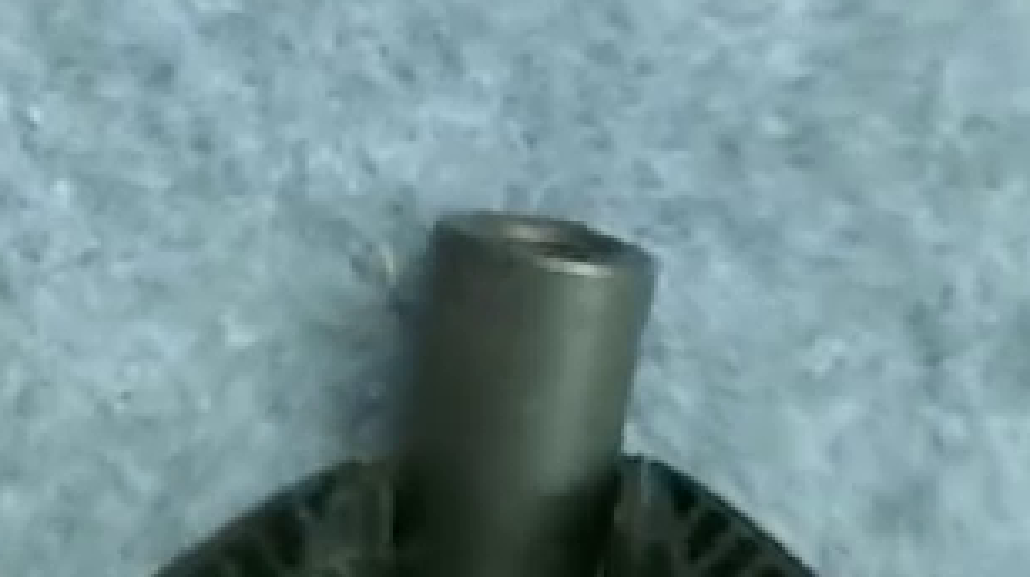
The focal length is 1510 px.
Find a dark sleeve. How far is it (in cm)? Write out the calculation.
Pixel: (518, 404)
Edge pixels: (394, 426), (614, 469)
Apparent size = sqrt((614 - 394)^2 + (469 - 426)^2) = 224 px
Actual size ≈ 1.8 cm
Distance = focal length * actual size / apparent size = 1510 * 1.8 / 224 = 12.1 cm
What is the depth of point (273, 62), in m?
0.128
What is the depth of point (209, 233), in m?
0.131
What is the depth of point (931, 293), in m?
0.125
